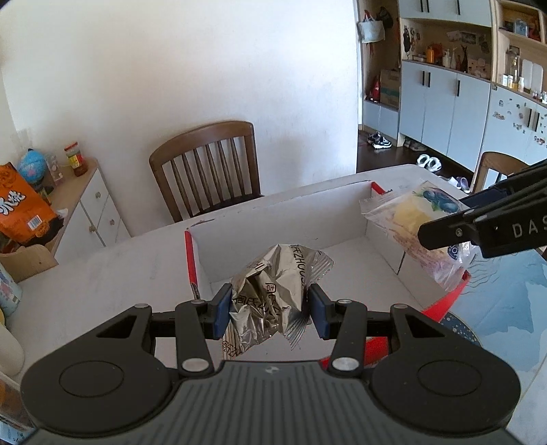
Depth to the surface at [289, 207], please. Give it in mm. 344 mm.
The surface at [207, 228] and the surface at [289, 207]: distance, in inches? 4.4 in.
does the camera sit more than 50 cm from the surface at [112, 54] Yes.
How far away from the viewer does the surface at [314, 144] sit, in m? 1.236 m.
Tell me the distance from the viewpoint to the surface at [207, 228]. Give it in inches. 12.7 in.
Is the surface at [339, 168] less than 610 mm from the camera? No.
